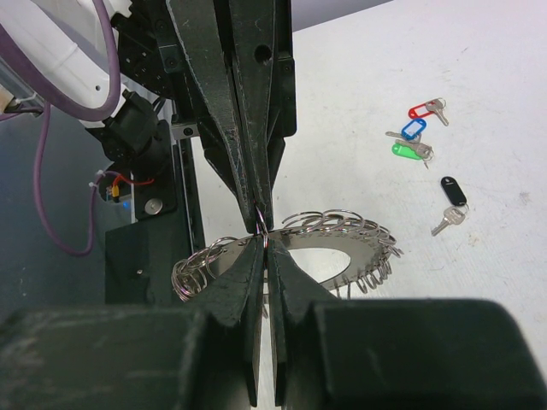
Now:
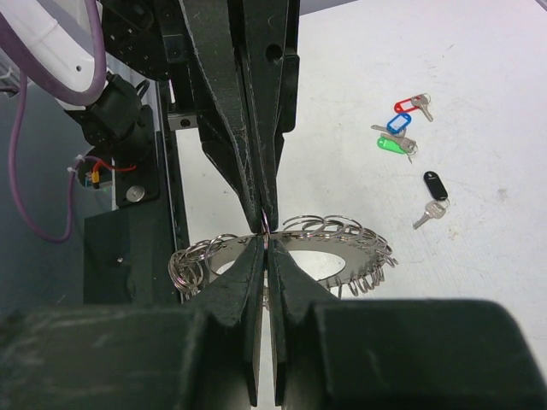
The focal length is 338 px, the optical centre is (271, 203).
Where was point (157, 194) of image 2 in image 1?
[174, 206]
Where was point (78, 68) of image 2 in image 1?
[97, 88]
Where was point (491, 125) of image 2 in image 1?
[510, 128]
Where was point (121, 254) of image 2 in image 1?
[141, 266]
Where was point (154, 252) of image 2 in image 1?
[172, 263]
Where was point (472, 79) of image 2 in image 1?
[488, 82]
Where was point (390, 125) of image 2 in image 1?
[404, 131]
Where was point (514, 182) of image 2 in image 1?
[536, 185]
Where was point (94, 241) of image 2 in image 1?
[115, 253]
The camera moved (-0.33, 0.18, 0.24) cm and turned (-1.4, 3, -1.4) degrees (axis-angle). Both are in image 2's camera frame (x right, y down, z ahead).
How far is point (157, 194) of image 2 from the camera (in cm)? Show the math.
Match in image 1: (174, 206)
Lens distortion: small
With the camera's turn undone = (174, 206) rotated by (1.4, -3, 1.4) degrees = (155, 195)
Shift in x = 155 − 157 = -2 px, too small to triangulate
Estimated depth ≈ 51.8 cm
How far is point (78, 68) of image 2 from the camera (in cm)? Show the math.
Match in image 1: (97, 88)
Lens distortion: small
With the camera's turn undone = (97, 88) rotated by (1.4, -3, 1.4) degrees = (75, 71)
Shift in x = 75 − 78 = -3 px, too small to triangulate
Estimated depth ≈ 39.6 cm
